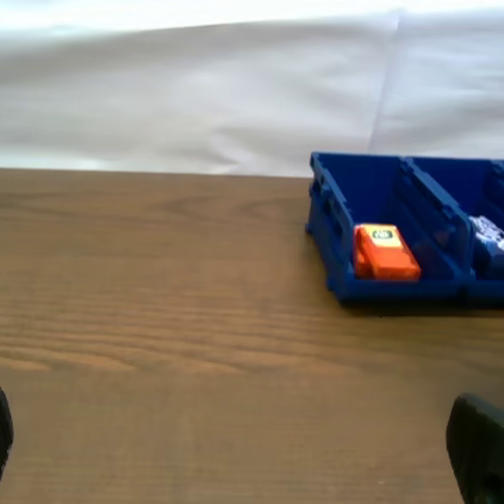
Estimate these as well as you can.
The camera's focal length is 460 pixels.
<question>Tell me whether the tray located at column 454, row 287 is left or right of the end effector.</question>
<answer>The answer is right.</answer>
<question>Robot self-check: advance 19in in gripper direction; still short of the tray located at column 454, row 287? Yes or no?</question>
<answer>No.</answer>
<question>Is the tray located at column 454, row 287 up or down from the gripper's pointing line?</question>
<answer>Move down.</answer>
